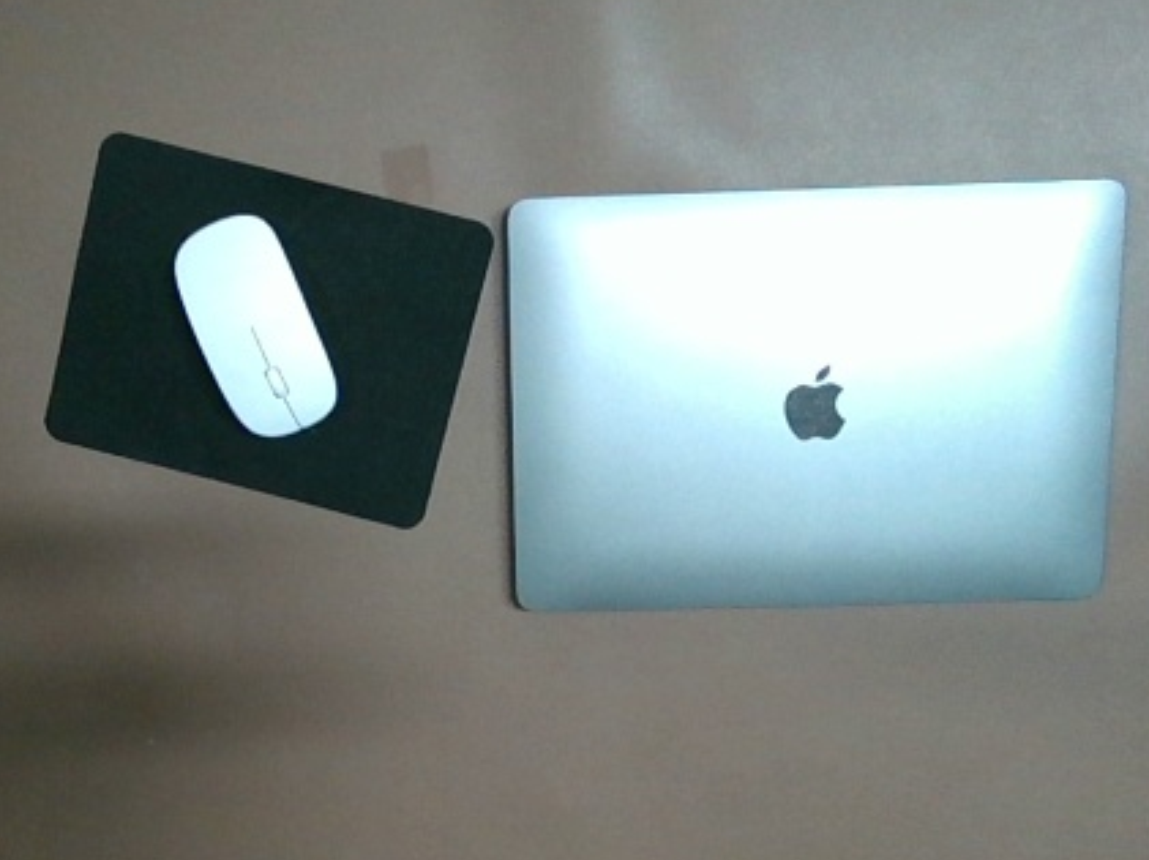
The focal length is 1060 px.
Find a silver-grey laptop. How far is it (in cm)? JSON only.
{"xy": [811, 394], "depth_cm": 53.4}
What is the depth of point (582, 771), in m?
0.576
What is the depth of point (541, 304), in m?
0.533
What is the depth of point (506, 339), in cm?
54.2
